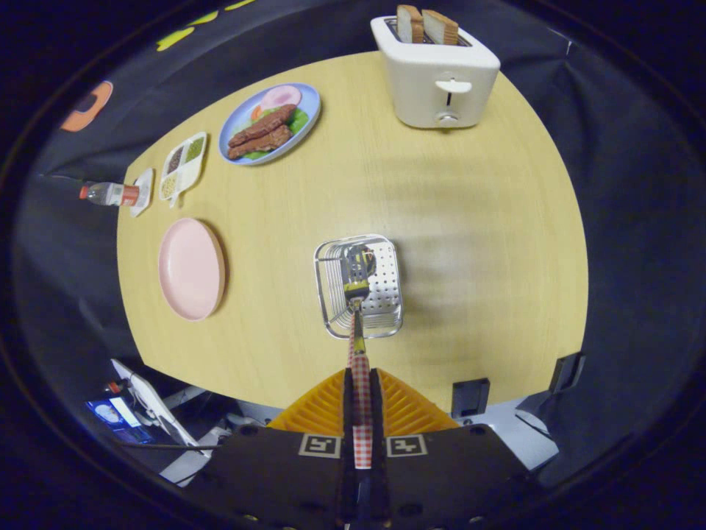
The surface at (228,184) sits 36.4 cm from the camera.
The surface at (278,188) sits 34.1 cm from the camera.
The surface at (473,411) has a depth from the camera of 25.7 cm.
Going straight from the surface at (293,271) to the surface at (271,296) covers 6.0 cm.
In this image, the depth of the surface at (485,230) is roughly 27.4 cm.
